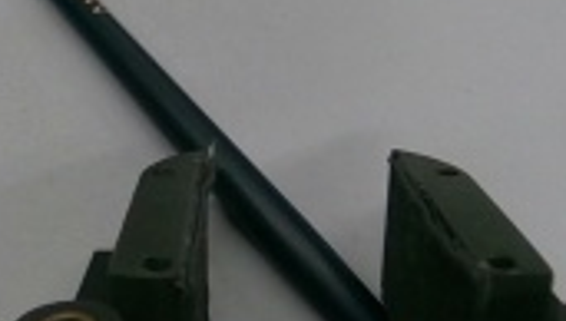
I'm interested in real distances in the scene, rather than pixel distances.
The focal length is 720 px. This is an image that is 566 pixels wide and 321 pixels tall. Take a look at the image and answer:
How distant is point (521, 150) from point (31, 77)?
0.09m

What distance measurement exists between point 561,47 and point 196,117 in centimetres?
6.9

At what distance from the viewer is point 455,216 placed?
79mm

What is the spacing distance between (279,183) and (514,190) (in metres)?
0.04

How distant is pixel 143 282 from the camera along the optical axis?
68 mm

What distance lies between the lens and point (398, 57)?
0.432ft

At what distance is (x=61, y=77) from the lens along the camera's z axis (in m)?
0.12

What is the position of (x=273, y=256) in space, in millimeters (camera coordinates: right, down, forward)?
(-2, 15, 114)

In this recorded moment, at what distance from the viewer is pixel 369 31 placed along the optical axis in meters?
0.13

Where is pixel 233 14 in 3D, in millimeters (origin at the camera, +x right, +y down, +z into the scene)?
(-9, -27, 131)

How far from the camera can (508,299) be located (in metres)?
0.07

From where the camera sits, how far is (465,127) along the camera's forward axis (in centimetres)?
12.8

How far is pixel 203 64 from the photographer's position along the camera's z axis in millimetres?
127

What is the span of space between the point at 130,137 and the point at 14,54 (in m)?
0.03

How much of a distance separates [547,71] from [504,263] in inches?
2.87

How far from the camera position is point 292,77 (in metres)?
0.13

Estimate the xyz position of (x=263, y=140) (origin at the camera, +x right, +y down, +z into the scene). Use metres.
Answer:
(-0.004, -0.003, 0.122)
